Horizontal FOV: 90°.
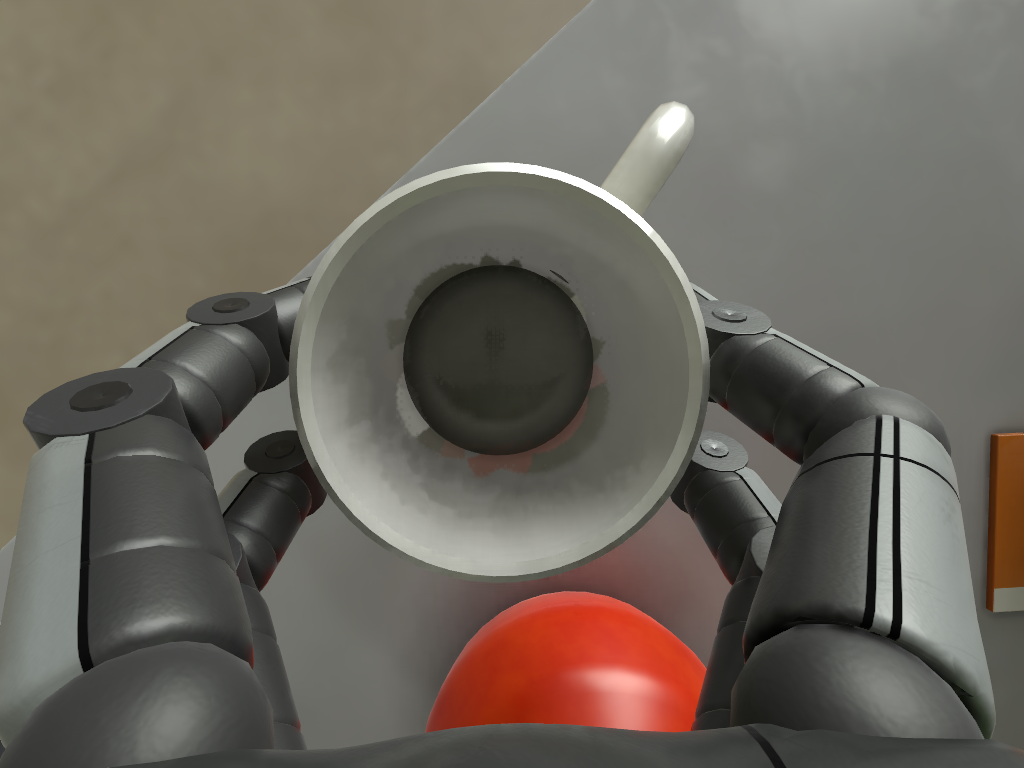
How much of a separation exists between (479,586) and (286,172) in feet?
2.118

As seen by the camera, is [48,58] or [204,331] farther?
[48,58]

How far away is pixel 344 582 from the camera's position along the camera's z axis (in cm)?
28.5

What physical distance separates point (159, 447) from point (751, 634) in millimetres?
73

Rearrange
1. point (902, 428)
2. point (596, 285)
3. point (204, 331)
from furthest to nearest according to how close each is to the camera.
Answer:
point (596, 285) > point (204, 331) > point (902, 428)

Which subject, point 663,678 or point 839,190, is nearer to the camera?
point 663,678

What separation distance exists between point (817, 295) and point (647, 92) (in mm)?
146

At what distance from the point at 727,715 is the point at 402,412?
11.7 cm

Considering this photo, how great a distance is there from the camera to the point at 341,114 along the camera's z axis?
27.48 inches

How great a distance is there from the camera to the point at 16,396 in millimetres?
703

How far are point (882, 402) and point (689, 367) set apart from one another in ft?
0.102

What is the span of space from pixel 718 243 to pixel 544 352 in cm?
15.7

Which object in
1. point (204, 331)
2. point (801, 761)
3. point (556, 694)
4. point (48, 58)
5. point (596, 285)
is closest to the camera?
point (801, 761)

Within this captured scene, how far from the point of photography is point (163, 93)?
686mm

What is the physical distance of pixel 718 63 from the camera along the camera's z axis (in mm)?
275

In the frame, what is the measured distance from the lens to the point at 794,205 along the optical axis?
28.2 cm

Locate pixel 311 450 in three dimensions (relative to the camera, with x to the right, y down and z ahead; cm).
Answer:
(-3.8, 1.2, 9.6)

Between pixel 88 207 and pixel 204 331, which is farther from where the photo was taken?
pixel 88 207

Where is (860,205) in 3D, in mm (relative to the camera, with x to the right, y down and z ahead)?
(194, -99, 284)

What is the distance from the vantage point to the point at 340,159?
70.2cm

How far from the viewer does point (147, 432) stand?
66 mm

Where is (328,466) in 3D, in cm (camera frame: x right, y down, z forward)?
(-3.5, 1.6, 9.7)

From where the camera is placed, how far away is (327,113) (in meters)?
0.697
